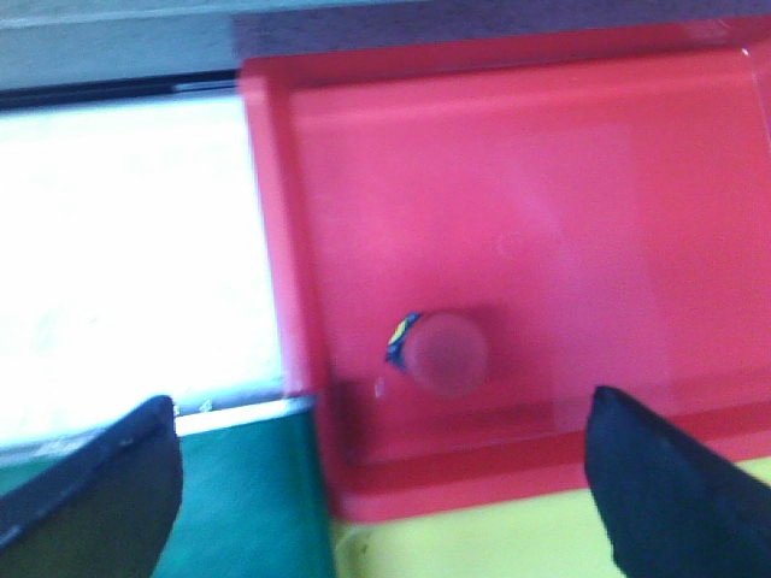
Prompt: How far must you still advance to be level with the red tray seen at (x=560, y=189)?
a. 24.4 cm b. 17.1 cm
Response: a

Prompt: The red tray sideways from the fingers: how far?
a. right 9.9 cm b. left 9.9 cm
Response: a

